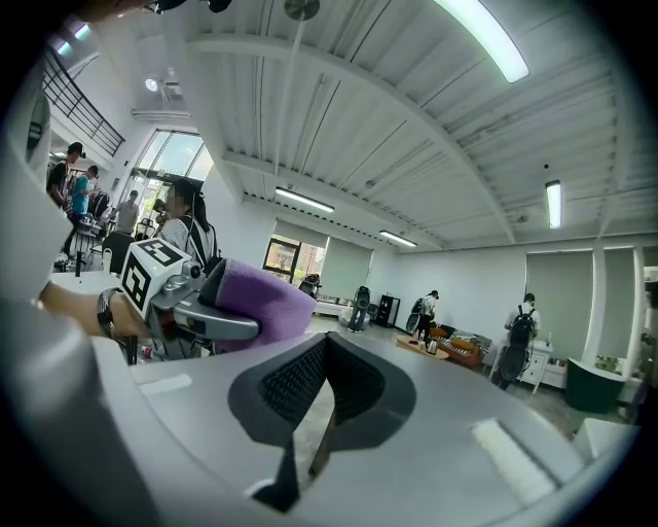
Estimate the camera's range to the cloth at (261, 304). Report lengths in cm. 15.8 centimeters
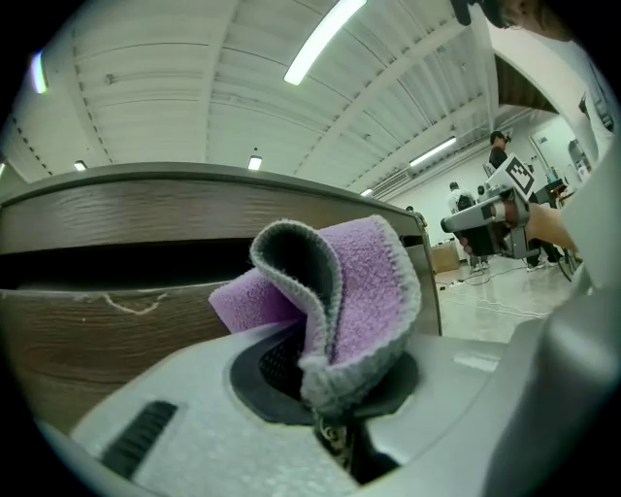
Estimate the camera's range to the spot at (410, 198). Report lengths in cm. 401.0 centimeters
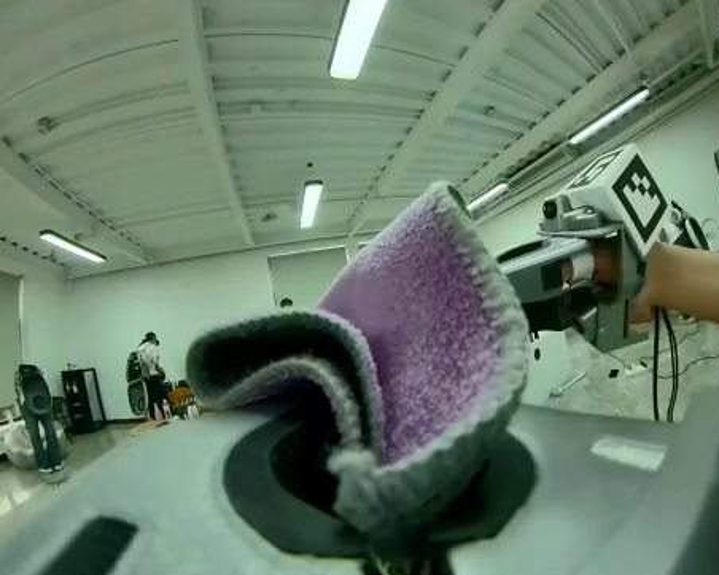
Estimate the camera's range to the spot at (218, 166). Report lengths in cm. 184.2 centimeters
